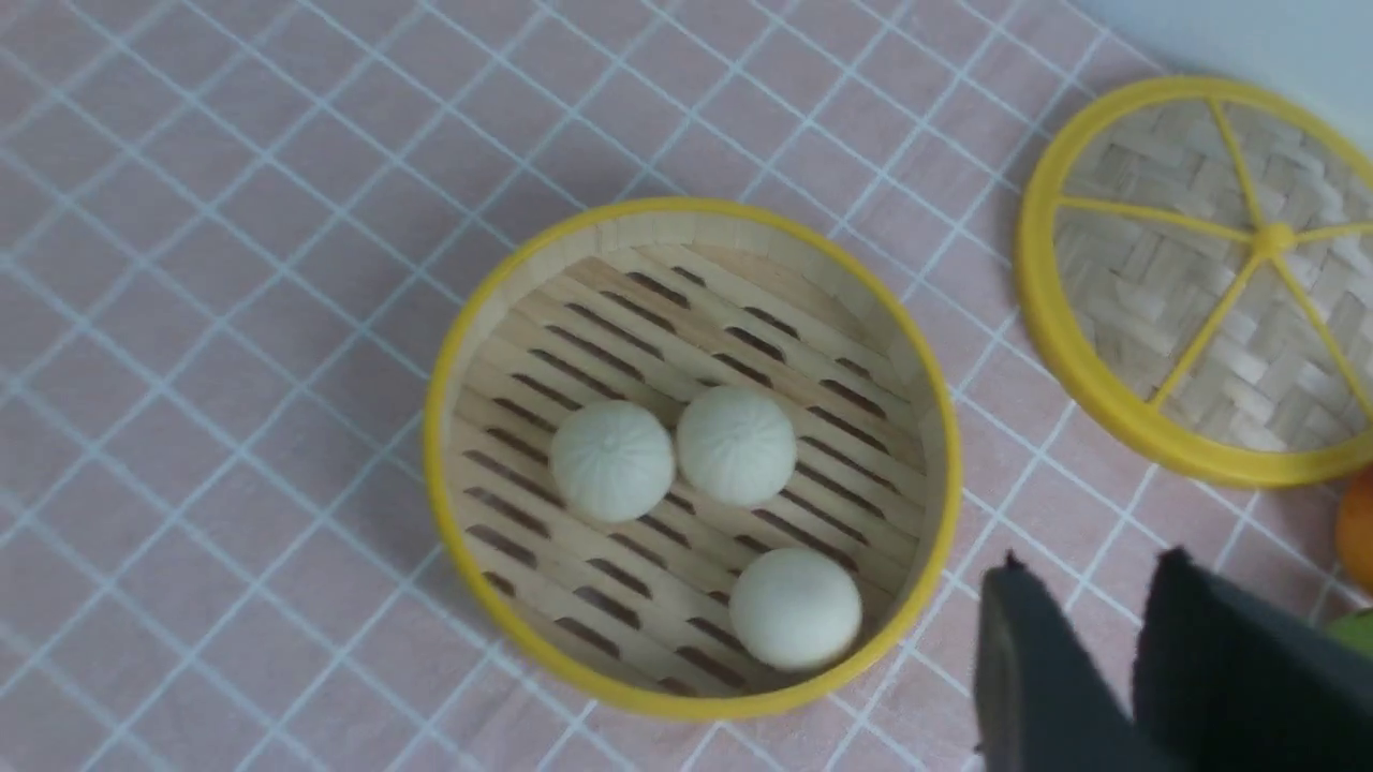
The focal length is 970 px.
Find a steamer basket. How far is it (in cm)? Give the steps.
Position in the image: (674, 296)
Opposite edges: (664, 200), (718, 718)
Apparent size = sqrt((718 - 664)^2 + (718 - 200)^2) = 521 px
Physical size: about 21.7 cm
Distance from the camera = focal length * physical size / apparent size = 970 * 21.7 / 521 = 40.4 cm
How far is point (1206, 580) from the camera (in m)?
0.102
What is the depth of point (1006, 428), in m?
0.472
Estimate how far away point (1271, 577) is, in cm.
46.0
